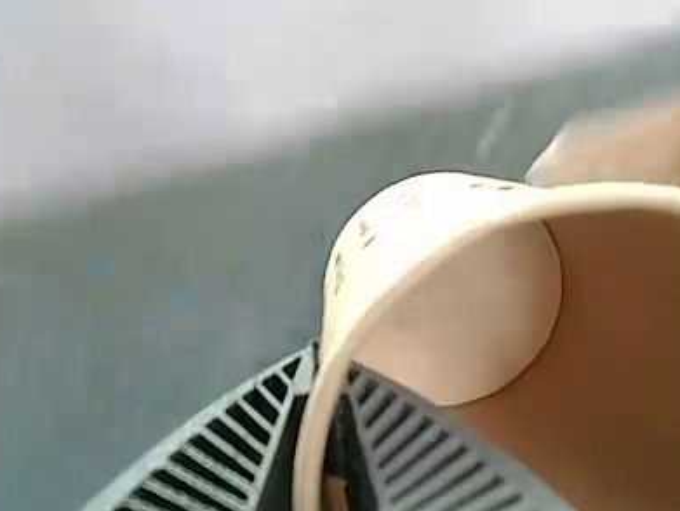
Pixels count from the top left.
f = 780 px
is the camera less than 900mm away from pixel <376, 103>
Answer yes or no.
yes
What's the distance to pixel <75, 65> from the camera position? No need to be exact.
509mm
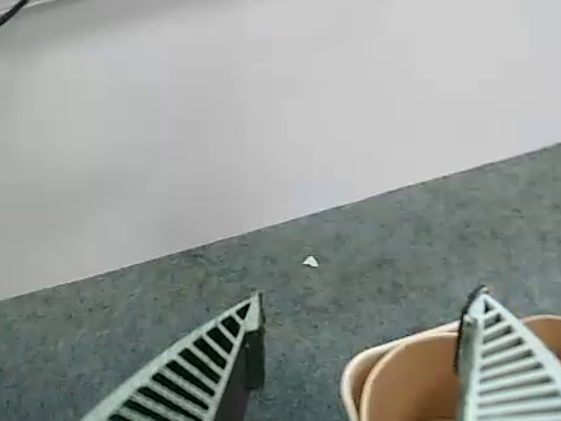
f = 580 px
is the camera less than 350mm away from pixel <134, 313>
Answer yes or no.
no
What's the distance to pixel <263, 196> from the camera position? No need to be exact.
466mm
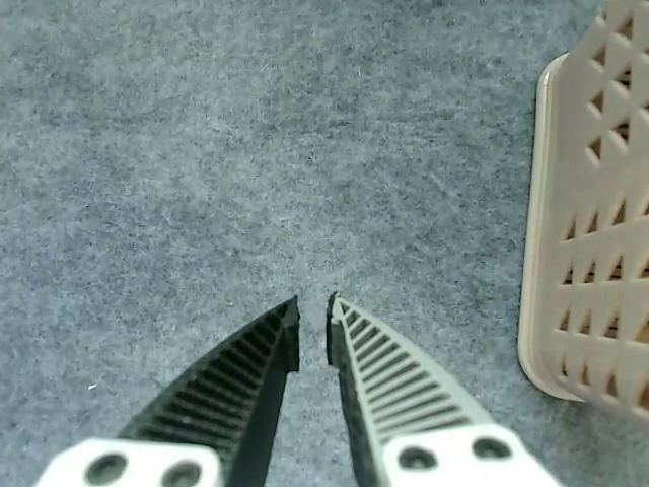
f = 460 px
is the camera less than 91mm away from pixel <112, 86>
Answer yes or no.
no
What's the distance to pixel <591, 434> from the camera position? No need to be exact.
177mm
